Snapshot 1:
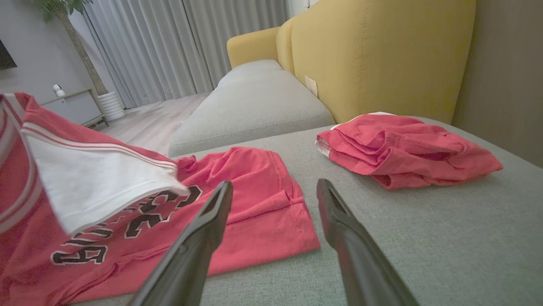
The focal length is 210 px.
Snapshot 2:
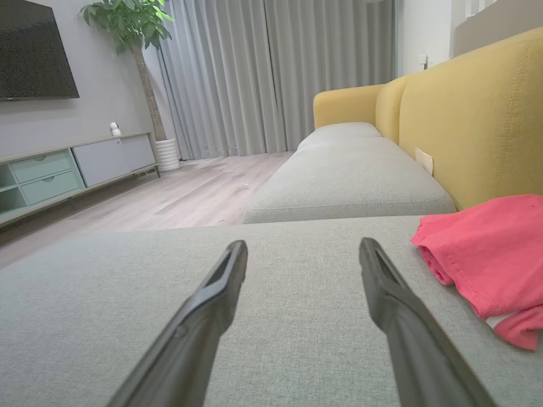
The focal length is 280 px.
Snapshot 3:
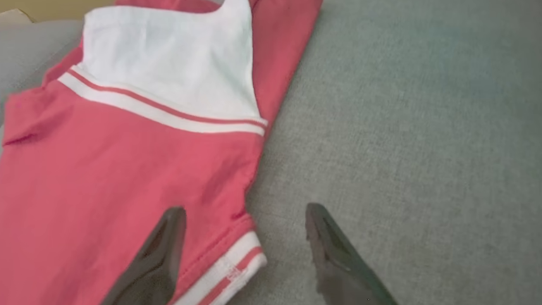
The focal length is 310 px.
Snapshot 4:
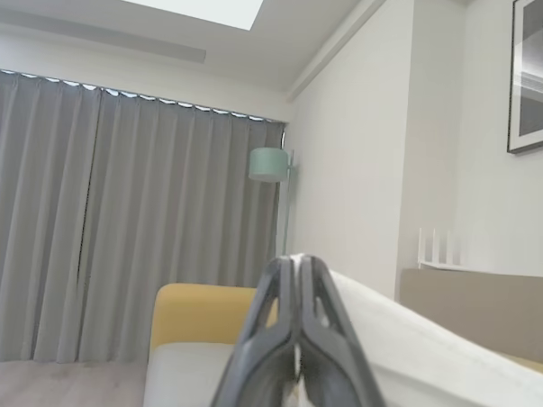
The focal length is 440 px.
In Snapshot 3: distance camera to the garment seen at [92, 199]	156mm
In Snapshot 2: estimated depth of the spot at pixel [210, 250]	424mm
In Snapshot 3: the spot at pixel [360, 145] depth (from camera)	174mm
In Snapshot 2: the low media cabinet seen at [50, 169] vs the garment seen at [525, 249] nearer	The garment
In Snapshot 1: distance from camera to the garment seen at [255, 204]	225mm
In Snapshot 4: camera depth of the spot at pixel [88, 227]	3379mm
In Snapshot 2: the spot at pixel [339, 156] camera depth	1089mm
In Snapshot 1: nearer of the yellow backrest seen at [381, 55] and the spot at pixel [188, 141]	The yellow backrest seen at [381, 55]
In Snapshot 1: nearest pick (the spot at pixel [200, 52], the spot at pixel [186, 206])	The spot at pixel [186, 206]
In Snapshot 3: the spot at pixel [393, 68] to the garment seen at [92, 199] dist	201mm
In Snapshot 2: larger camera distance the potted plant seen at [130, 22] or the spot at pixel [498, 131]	The potted plant seen at [130, 22]
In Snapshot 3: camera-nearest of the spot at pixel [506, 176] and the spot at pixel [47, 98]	The spot at pixel [506, 176]
